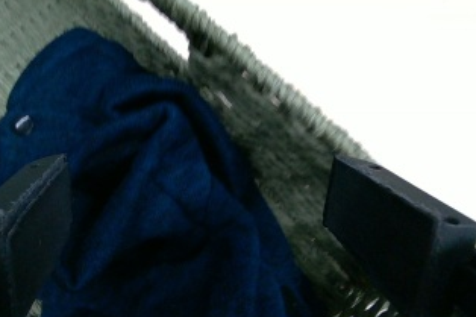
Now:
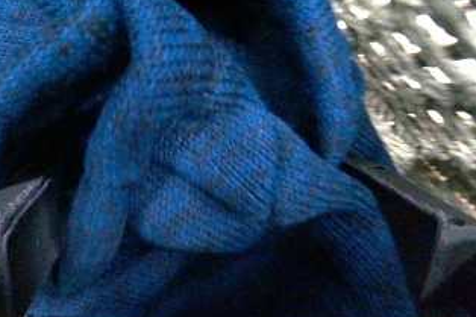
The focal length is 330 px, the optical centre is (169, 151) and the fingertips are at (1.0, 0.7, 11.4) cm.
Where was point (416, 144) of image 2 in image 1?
[291, 216]
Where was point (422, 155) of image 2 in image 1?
[297, 224]
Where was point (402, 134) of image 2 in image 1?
[284, 210]
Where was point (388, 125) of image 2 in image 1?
[277, 205]
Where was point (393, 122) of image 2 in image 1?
[279, 203]
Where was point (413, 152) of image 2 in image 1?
[291, 221]
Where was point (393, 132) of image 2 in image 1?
[279, 209]
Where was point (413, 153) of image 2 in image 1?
[292, 222]
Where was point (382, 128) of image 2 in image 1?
[275, 207]
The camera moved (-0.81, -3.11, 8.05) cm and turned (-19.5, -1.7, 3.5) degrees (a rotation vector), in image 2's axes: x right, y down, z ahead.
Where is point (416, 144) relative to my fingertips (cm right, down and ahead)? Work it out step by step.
In image 1: (291, 216)
Lens distortion: small
Without the rotation = (291, 216) rotated by (19.5, 1.7, -3.5) degrees = (302, 95)
Disparity in x = 302 - 416 = -114 px
Pixels from centre = 302 - 169 = 133 px
Depth = (focal length * move right - pixels from centre * move ahead) / disparity = (330 * (-0.81) - 133 * 8.05) / (-114) = (-267.3 - 1070.65) / (-114) = -1337.95 / (-114) = 11.7 cm
Right of the camera = (x - centre x) * depth / focal length = (416 - 169) * 11.7 / 330 = 8.8 cm
Down from the camera = (y - centre y) * depth / focal length = (144 - 151) * 11.7 / 330 = -0.2 cm
Offset = (right, down, depth) - fingertips = (8.8, -0.2, 11.7) - (1.0, 0.7, 11.4) = (7.8, -0.9, 0.3) cm
Would closing now pinch that exact spot? no
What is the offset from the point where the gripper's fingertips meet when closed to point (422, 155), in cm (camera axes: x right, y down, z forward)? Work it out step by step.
In image 1: (297, 224)
Lens distortion: small
Without the rotation = (297, 224) rotated by (19.5, 1.7, -3.5) degrees = (308, 102)
Disparity in x = 308 - 422 = -114 px
Pixels from centre = 308 - 169 = 139 px
Depth = (focal length * move right - pixels from centre * move ahead) / disparity = (330 * (-0.81) - 139 * 8.05) / (-114) = (-267.3 - 1118.95) / (-114) = -1386.25 / (-114) = 12.2 cm
Right of the camera = (x - centre x) * depth / focal length = (422 - 169) * 12.2 / 330 = 9.4 cm
Down from the camera = (y - centre y) * depth / focal length = (155 - 151) * 12.2 / 330 = 0.1 cm
Offset = (right, down, depth) - fingertips = (9.4, 0.1, 12.2) - (1.0, 0.7, 11.4) = (8.4, -0.6, 0.8) cm
Would closing now pinch that exact spot? no
